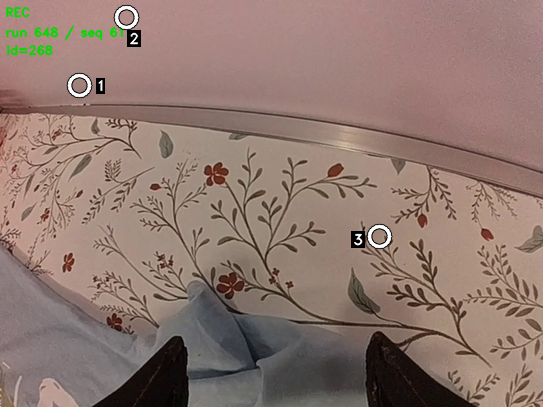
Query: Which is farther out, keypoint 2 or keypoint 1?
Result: Keypoint 1.
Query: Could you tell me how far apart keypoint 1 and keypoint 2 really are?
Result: 15.0cm.
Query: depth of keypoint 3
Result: 15.4cm.
